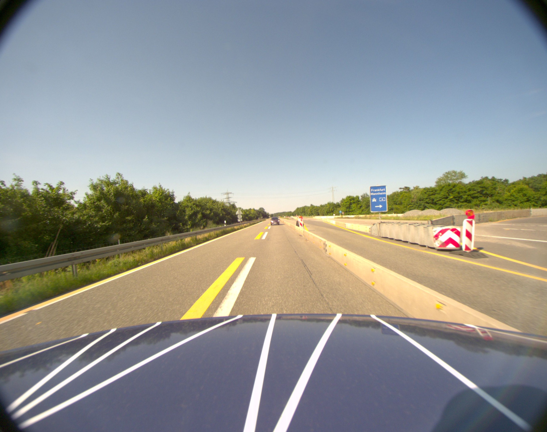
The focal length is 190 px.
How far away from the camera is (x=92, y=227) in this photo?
936 centimetres

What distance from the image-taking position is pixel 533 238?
8712 millimetres

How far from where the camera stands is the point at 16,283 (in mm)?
3948

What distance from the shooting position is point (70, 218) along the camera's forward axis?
848cm

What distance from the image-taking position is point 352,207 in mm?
78818

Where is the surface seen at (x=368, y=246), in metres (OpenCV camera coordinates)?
(4.61, 1.40, 9.45)

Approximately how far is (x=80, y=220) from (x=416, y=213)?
4324 centimetres

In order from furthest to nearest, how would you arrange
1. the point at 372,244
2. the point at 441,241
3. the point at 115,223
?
the point at 115,223, the point at 372,244, the point at 441,241

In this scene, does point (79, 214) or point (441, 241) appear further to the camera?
point (79, 214)

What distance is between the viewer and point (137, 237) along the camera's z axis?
12.4 meters

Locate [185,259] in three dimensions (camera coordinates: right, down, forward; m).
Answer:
(-3.75, 1.74, 8.07)

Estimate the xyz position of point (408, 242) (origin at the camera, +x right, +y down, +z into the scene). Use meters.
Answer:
(6.23, 1.12, 8.91)

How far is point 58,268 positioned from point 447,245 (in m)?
11.7

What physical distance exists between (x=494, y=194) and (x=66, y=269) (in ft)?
228

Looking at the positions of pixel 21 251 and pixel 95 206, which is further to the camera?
pixel 95 206

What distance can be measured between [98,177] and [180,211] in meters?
7.73

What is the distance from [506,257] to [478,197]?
5923cm

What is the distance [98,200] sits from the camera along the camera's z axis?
1185cm

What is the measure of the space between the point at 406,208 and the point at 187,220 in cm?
6233

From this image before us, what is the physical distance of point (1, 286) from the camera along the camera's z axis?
3.74 meters

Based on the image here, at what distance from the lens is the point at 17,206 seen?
7756 mm

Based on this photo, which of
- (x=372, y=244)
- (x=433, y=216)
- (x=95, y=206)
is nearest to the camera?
(x=372, y=244)

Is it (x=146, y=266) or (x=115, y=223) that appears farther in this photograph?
(x=115, y=223)
